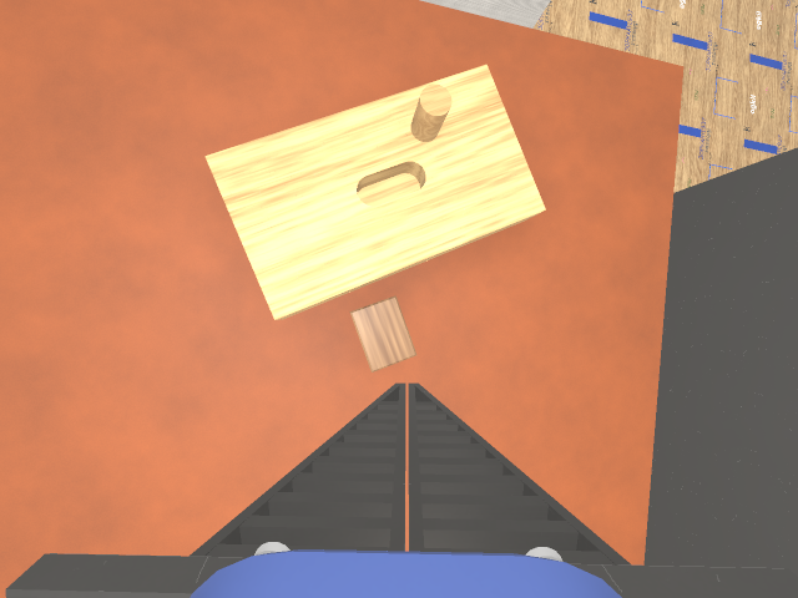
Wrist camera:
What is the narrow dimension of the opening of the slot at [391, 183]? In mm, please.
around 22 millimeters
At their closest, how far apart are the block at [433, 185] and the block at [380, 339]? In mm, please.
around 14 millimeters
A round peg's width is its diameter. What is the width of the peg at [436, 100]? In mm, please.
around 20 millimeters
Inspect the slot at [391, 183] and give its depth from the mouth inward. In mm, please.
around 21 millimeters
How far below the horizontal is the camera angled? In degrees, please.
around 82 deg
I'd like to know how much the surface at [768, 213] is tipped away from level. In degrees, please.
around 90 deg
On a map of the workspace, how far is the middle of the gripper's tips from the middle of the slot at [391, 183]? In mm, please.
around 119 millimeters
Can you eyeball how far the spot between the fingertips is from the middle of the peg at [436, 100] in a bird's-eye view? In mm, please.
around 163 millimeters
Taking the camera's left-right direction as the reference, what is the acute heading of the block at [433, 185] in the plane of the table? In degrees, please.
around 23 deg
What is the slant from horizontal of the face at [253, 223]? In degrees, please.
around 0 deg
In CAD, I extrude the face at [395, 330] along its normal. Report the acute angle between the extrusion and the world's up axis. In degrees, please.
around 0 deg
